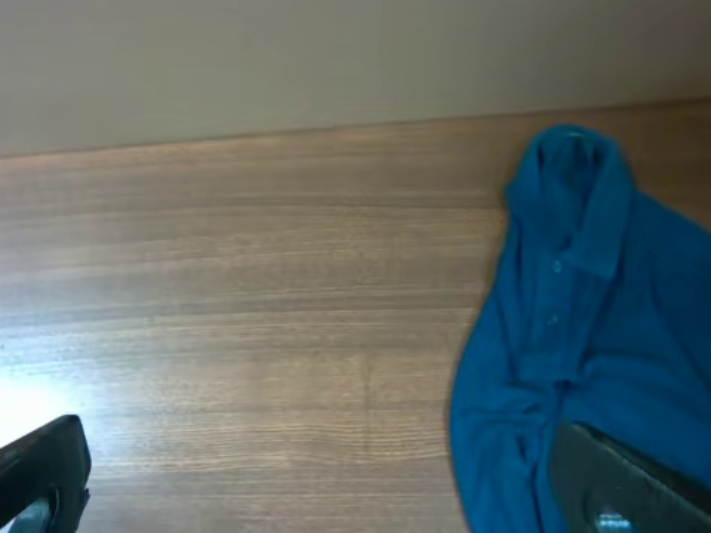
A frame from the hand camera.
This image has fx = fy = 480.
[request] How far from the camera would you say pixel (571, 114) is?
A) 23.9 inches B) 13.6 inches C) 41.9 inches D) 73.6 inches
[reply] A) 23.9 inches
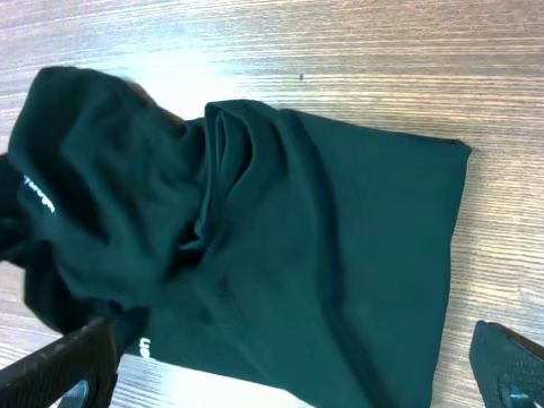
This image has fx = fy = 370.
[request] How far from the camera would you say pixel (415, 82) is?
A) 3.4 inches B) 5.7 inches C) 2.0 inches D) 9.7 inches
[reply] D) 9.7 inches
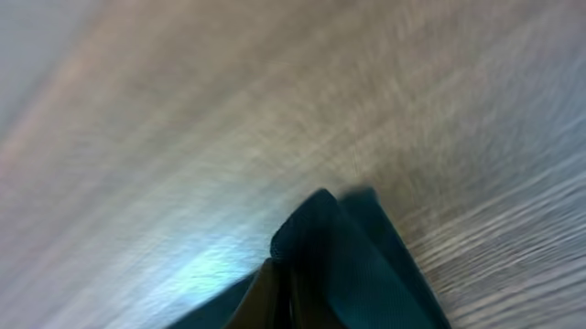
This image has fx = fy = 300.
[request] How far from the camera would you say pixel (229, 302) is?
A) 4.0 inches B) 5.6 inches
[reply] B) 5.6 inches
